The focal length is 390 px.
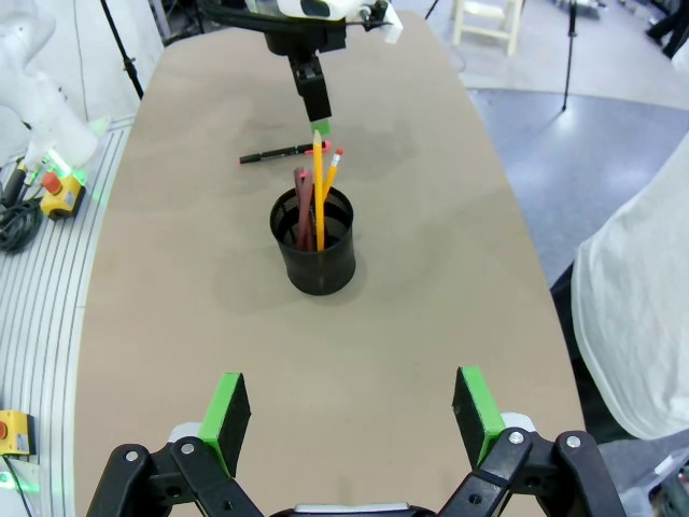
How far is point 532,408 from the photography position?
369mm

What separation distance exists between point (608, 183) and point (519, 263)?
1.772m

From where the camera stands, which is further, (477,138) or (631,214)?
(477,138)

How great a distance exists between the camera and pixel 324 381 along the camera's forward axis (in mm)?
398

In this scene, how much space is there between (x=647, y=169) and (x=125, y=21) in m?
2.812

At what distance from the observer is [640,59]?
234.8 centimetres

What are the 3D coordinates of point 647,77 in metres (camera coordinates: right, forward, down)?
(2.488, 2.223, -1.572)

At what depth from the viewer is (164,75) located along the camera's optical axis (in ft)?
2.247

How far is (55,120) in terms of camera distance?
63.7cm

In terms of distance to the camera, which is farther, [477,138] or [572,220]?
[572,220]

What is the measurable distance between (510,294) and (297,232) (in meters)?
0.258

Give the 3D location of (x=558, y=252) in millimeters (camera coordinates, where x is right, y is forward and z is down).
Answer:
(922, 1518, -68)

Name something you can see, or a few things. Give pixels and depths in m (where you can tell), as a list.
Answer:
- pen (280,153): 0.543 m
- holder (312,240)

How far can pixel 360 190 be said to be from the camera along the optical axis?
51.4cm

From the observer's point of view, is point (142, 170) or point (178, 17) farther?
point (178, 17)

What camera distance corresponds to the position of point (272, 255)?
0.472 meters

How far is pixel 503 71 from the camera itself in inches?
83.37

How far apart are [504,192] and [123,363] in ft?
1.787
